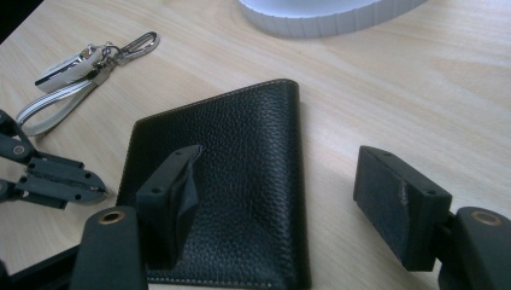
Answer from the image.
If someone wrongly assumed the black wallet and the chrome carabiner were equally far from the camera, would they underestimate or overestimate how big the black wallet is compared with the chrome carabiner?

overestimate

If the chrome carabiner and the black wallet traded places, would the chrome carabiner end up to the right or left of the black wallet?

right

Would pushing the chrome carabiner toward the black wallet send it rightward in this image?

yes

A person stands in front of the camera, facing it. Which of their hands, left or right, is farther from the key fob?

left

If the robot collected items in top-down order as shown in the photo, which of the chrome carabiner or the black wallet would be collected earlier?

the chrome carabiner

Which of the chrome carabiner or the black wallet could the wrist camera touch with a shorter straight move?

the black wallet

